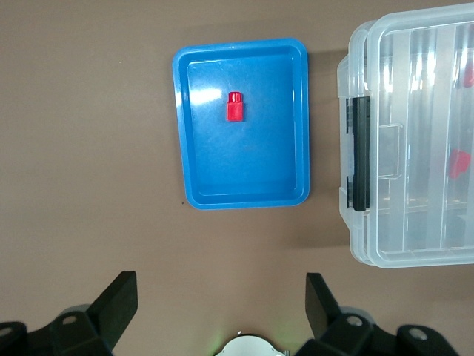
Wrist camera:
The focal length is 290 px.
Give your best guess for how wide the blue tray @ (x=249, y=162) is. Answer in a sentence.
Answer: From the image, the width of the blue tray @ (x=249, y=162) is estimated at 26.5 cm.
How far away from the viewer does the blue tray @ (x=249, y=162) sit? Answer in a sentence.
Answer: The depth of the blue tray @ (x=249, y=162) is 63.0 cm.
